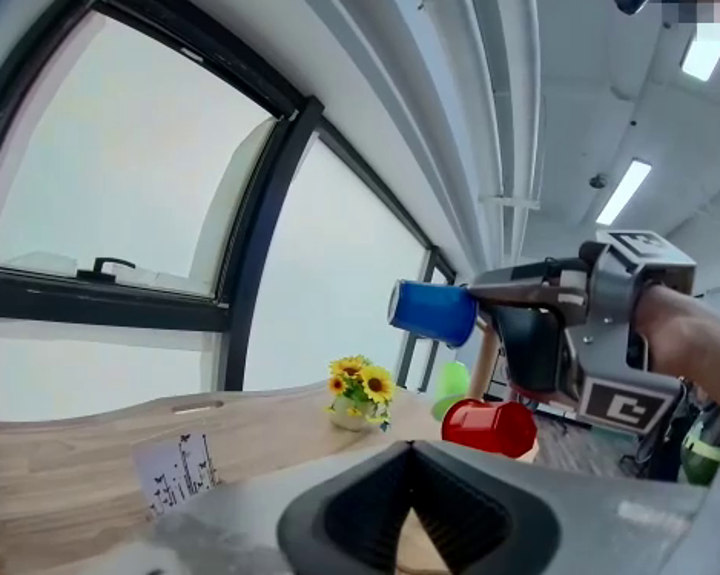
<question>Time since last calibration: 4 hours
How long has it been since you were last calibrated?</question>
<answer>It has been 4 hours since my last calibration.</answer>
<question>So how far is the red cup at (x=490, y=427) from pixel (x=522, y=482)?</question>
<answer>13.4 cm.</answer>
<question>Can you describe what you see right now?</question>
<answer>I see a gripper holding a blue cup near some windows, with a red cup, a green object, yellow flowers and a sheet of paper with black markings below.</answer>
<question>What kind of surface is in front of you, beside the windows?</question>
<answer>It is a light wooden tabletop.</answer>
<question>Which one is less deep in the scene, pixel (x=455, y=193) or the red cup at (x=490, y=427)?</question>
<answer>The red cup at (x=490, y=427).</answer>
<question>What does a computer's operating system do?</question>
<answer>It manages the computer's hardware and lets other programs run.</answer>
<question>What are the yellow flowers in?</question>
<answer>A small pale pot</answer>
